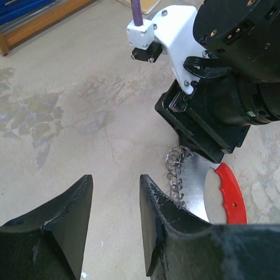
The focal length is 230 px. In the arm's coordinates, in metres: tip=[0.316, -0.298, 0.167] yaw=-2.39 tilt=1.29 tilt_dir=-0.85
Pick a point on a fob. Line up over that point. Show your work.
Fob: pixel (229, 195)
Going straight down, the gripper lands at: (109, 214)
Offset right in the picture ≈ 0.160 m
Offset up in the picture ≈ 0.026 m
Picture right, in the arm's axes = (cos(yaw), sin(yaw)) = (cos(-2.39), sin(-2.39)) = (-0.731, -0.683)
Picture up, in the arm's axes = (-sin(yaw), cos(yaw)) = (0.683, -0.731)
Move = offset right × picture right + offset up × picture up = 0.160 × (-0.731, -0.683) + 0.026 × (0.683, -0.731) = (-0.099, -0.128) m
Target = tip + move = (0.316, -0.298) + (-0.099, -0.128) = (0.217, -0.426) m
Length of the move = √((-0.099)² + (-0.128)²) = 0.162 m
Already lined up (within 0.02 m)? 0.162 ≥ 0.02, so no
